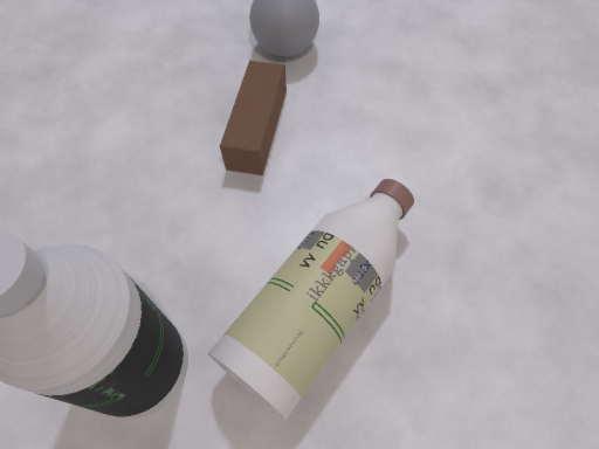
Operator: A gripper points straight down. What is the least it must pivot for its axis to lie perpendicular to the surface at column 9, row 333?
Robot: 58°
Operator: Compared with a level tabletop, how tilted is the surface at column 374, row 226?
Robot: 30°
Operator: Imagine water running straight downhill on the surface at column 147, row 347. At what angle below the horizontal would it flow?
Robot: 90°
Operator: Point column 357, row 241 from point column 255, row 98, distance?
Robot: 16.9 cm
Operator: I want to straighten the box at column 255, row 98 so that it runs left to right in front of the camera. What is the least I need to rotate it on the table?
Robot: 79°
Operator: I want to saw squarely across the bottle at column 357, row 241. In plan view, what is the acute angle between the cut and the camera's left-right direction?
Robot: 39°
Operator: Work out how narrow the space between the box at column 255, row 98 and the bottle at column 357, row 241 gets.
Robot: 7.8 cm
